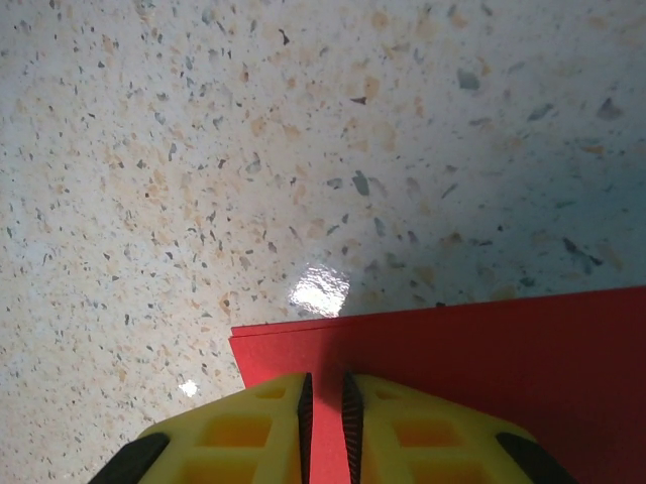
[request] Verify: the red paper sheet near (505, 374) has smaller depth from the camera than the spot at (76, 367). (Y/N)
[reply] Y
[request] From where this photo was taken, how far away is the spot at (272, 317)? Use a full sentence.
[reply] Judging by eye, the spot at (272, 317) is 10.0 centimeters from the camera.
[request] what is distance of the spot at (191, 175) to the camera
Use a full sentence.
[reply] From the viewpoint of this photo, the spot at (191, 175) is 10.2 centimeters away.
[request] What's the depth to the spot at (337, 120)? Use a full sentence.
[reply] From where the picture was taken, the spot at (337, 120) is about 7.9 centimeters away.
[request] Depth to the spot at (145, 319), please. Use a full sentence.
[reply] The camera sees the spot at (145, 319) at a depth of 12.6 centimeters.
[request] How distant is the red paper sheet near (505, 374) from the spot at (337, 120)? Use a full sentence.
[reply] The Euclidean distance from the spot at (337, 120) to the red paper sheet near (505, 374) measures 5.9 centimeters.
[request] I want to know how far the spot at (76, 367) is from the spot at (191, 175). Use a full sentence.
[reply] Taking depth into account, the spot at (76, 367) and the spot at (191, 175) are 10.8 centimeters apart.
